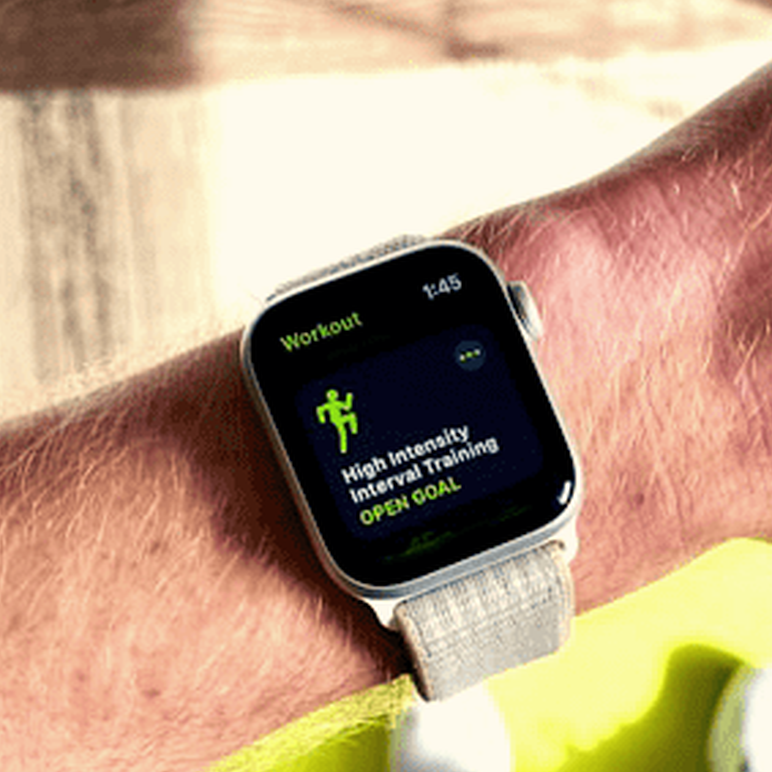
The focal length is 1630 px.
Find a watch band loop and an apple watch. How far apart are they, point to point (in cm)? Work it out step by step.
Watch band loop: at (489, 620), depth ≈ 20.7 cm
Apple watch: at (426, 451), depth ≈ 20.5 cm
Gap across the image ≈ 2.3 cm
Depth gap = 20.7 - 20.5 = 0.2 cm
Straight-line distance = √(gap across the image² + depth gap²) = √(2.3² + 0.2²) = 2.3 cm
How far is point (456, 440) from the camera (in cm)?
20.6
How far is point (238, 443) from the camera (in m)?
0.212
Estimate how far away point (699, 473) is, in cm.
22.5
